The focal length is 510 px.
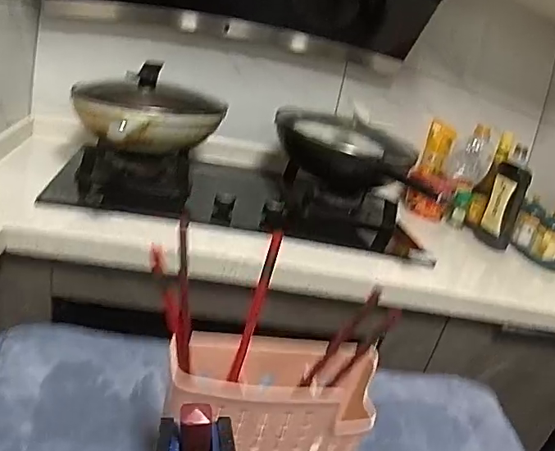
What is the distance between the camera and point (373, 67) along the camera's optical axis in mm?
1244

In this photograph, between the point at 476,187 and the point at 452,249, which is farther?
the point at 476,187

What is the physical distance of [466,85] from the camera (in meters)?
1.34

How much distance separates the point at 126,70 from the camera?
120.0 centimetres

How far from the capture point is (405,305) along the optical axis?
864 millimetres

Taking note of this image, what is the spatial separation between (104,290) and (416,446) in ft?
1.74

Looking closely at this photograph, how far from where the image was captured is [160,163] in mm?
1024

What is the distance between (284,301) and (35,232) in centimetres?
41.7

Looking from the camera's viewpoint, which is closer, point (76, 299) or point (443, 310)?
point (76, 299)

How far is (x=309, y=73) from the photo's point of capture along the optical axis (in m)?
1.28

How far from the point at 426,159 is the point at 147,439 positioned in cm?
114.0

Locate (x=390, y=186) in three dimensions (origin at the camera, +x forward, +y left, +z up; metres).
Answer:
(1.399, -0.320, 0.114)

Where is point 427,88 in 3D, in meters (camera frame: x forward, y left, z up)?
(1.333, -0.423, 0.385)

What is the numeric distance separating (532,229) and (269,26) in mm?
847

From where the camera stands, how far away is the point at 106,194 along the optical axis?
0.89 meters

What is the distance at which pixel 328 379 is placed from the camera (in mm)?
452

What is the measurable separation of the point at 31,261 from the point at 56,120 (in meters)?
0.61

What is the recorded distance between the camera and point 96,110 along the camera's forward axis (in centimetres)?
86.9

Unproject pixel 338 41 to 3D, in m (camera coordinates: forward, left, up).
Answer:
(1.175, -0.160, 0.451)

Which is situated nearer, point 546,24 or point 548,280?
point 548,280

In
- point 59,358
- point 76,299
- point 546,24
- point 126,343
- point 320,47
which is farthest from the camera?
point 546,24

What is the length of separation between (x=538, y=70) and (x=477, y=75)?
0.23m

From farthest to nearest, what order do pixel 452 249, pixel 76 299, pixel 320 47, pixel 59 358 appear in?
pixel 320 47
pixel 452 249
pixel 76 299
pixel 59 358
